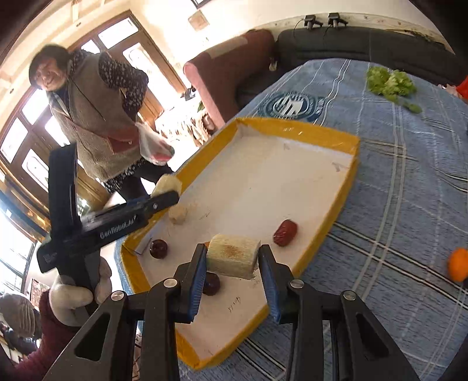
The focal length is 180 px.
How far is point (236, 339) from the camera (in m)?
0.116
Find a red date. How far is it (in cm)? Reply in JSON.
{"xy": [285, 232], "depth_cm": 17.8}
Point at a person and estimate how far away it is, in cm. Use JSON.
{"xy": [87, 117], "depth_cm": 49.6}
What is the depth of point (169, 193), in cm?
19.8
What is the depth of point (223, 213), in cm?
24.7
